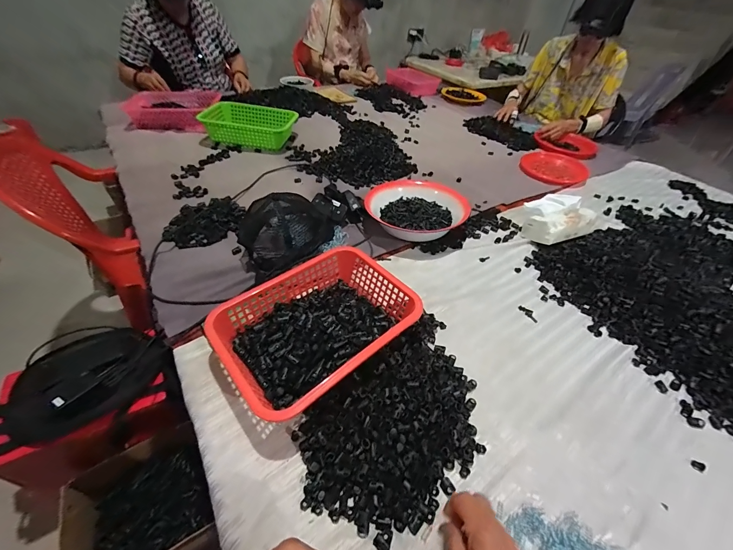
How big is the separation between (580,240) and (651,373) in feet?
1.08

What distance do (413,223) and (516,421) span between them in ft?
1.58

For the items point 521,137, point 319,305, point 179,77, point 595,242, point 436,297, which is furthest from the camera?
point 179,77

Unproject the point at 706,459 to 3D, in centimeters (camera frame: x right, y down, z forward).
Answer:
(49.2, 26.7, 46.2)

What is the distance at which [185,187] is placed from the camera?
0.85 m

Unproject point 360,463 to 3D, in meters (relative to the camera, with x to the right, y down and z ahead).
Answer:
(-0.008, 0.240, 0.406)

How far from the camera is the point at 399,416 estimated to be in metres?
0.44

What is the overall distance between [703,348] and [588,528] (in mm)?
403

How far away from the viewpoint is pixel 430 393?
46.7 centimetres

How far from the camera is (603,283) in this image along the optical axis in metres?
0.67

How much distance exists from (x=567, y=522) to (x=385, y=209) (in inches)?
26.84

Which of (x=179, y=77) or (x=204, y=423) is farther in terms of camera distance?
(x=179, y=77)

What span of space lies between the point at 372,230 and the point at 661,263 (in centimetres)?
63.1

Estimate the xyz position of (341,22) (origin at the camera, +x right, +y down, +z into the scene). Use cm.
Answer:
(-13.4, -134.1, 169.4)

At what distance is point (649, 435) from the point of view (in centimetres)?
48.2

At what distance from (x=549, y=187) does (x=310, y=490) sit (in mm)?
1083

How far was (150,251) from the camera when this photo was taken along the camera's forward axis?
655mm

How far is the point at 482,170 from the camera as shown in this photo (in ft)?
3.66

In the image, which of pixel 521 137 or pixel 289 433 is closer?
pixel 289 433

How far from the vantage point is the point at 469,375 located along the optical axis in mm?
531

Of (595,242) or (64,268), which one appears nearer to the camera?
(595,242)

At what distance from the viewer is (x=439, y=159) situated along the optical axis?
1147 millimetres

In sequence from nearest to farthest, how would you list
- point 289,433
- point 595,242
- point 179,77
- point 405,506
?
1. point 405,506
2. point 289,433
3. point 595,242
4. point 179,77
